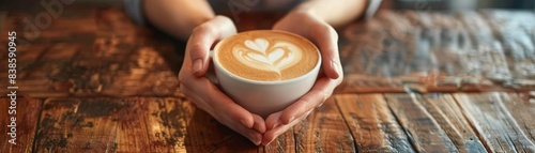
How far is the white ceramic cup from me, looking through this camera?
Maybe 34.7 in.
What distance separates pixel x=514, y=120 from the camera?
The camera is 39.1 in from pixel x=514, y=120.
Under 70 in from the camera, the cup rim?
Yes.
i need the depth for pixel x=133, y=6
Approximately 46.0 in.
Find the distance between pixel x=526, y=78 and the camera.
That's 42.5 in.
